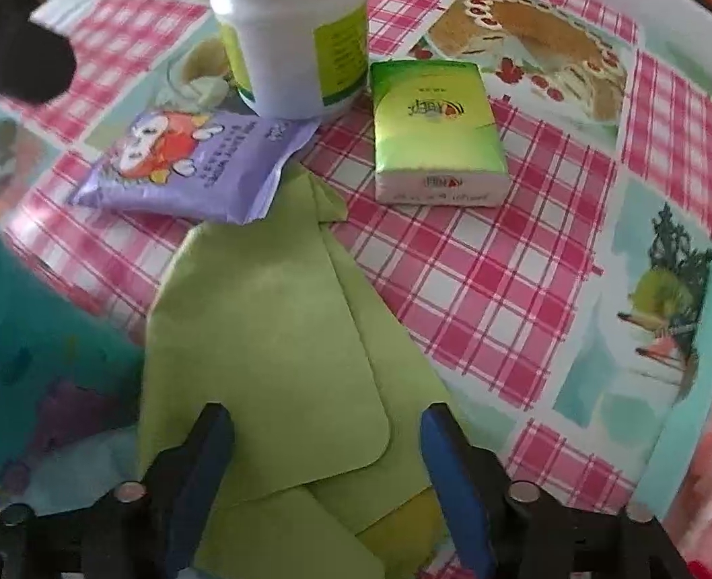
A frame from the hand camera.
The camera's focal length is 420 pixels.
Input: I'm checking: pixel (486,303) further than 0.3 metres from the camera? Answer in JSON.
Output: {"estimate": false}
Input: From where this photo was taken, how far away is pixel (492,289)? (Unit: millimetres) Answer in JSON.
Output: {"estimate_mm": 139}
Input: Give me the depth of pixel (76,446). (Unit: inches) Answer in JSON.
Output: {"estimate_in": 3.7}
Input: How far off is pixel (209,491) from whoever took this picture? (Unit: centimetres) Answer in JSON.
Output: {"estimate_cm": 8.5}
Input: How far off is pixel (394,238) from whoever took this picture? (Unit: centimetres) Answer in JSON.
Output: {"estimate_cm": 14.8}
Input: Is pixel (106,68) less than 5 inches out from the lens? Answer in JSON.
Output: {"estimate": false}
